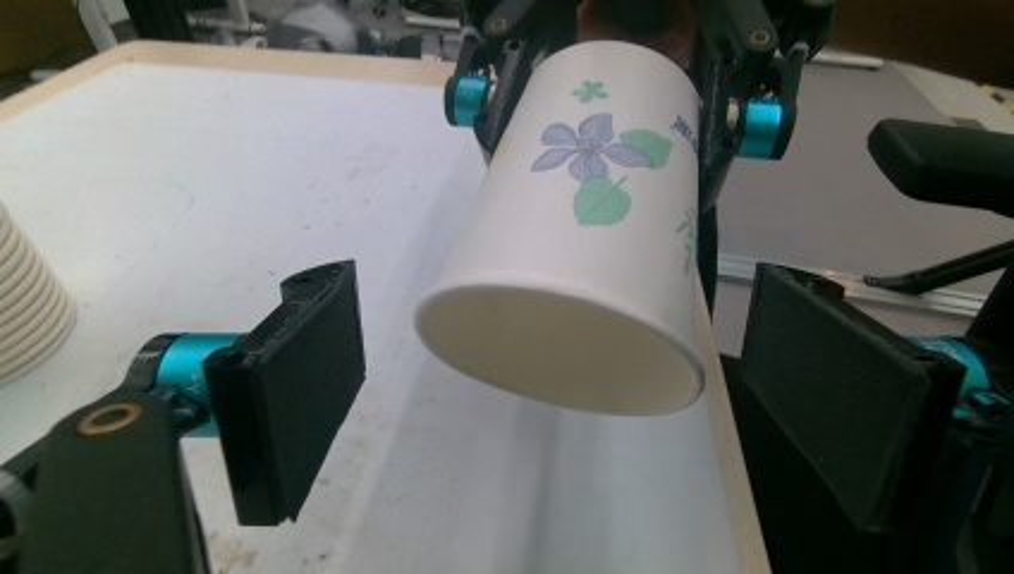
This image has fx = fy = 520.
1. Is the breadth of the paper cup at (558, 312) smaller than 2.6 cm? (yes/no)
no
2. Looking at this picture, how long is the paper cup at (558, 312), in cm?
9.3 cm
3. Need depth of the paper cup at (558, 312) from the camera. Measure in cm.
10.1 cm
